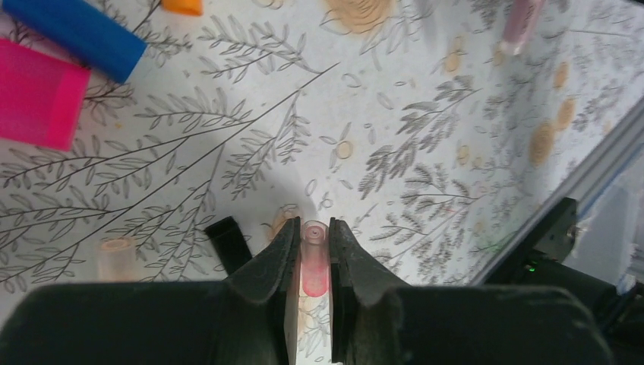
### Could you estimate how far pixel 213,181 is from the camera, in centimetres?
13.4

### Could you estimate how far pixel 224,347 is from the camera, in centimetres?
4.2

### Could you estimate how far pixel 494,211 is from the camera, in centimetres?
26.2

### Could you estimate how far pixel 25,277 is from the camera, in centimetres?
10.8

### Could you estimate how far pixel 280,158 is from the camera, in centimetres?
14.8

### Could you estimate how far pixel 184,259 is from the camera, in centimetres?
13.5

